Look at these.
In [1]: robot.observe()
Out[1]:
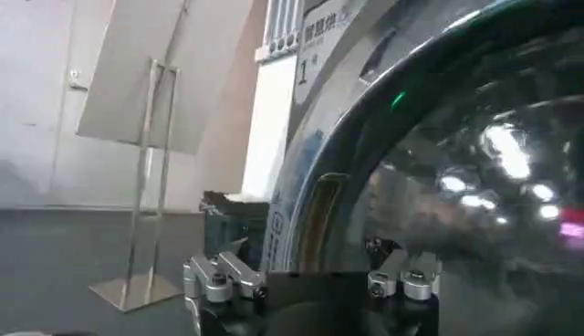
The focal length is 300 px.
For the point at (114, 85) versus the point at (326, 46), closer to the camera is the point at (326, 46).
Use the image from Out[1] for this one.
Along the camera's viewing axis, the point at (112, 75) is 44.8 in out.
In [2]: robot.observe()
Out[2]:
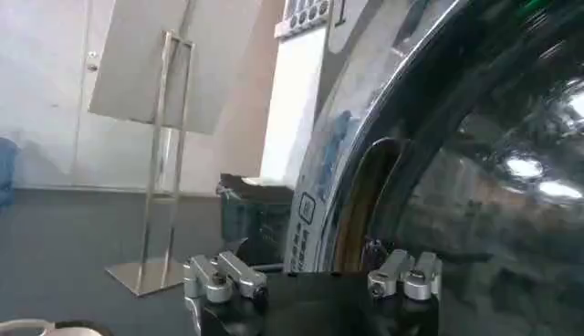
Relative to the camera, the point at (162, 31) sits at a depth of 45.0 in.
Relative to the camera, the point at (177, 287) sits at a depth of 49.9 in.
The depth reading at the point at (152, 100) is 47.3 in.
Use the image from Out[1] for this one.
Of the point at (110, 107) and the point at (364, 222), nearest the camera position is the point at (364, 222).
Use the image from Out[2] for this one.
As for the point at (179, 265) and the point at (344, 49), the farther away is the point at (179, 265).
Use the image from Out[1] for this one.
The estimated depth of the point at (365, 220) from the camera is 14.0 in.
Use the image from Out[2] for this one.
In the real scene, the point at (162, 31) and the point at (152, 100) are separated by 10.4 in, point to point.
